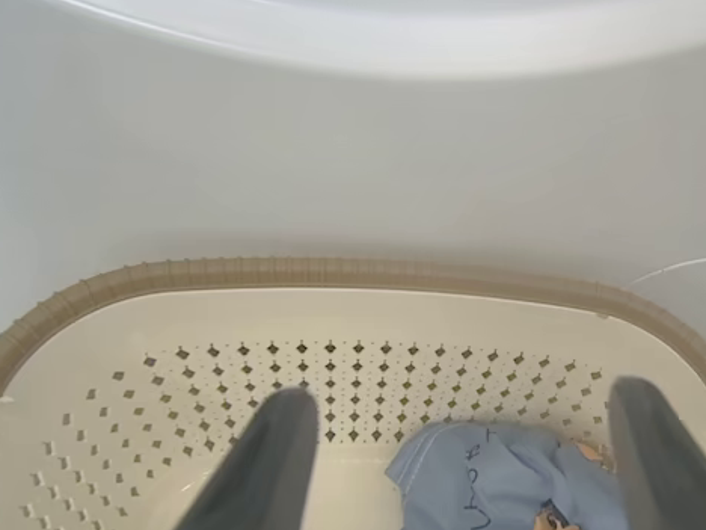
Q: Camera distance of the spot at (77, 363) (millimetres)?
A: 290 mm from the camera.
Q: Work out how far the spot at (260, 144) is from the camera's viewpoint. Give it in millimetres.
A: Roughly 265 mm from the viewpoint.
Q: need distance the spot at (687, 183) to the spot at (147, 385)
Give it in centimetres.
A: Best guess: 23.1 cm.
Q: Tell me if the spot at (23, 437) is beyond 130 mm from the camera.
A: Yes.
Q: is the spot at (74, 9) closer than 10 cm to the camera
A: No.
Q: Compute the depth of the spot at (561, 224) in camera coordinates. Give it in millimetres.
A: 297 mm.
